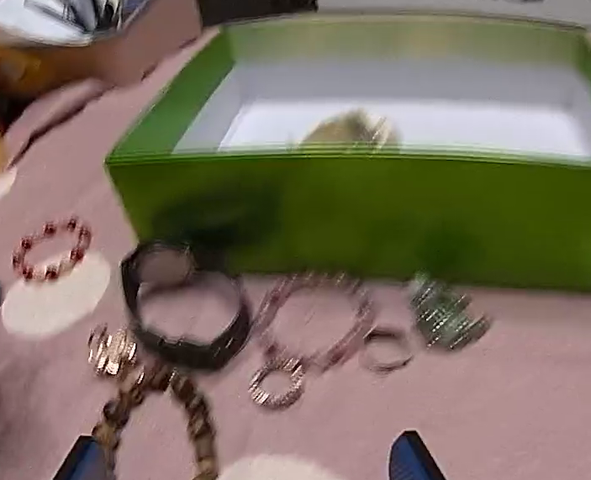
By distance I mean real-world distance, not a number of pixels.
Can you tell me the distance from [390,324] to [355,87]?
23.0cm

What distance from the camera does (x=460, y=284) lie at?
0.241 metres

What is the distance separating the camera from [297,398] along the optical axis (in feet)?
0.672

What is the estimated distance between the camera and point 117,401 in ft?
0.677

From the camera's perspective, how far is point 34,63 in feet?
1.577

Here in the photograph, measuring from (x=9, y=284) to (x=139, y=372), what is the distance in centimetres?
13.3

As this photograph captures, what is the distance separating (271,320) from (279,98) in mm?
233

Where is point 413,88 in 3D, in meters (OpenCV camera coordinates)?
(0.092, -0.120, 0.387)

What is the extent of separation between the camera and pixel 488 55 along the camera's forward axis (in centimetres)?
35.6

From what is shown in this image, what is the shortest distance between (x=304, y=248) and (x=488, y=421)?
4.51 inches

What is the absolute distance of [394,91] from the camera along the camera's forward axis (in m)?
0.393

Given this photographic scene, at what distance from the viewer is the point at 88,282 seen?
279 mm

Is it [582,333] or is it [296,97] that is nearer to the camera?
[582,333]

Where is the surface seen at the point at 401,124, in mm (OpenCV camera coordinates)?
(78, -85, 369)

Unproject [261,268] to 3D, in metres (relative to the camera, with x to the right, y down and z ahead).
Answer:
(-0.017, 0.014, 0.260)

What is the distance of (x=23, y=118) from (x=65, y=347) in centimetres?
33.3

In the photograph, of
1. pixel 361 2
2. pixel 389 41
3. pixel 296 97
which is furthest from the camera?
pixel 361 2

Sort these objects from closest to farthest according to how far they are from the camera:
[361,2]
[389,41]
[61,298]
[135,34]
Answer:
[61,298]
[389,41]
[135,34]
[361,2]

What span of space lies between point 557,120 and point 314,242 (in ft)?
0.809

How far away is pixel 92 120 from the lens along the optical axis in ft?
1.531

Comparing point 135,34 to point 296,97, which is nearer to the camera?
point 296,97

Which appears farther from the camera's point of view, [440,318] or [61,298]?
[61,298]

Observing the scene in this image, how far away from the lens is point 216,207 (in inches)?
9.38
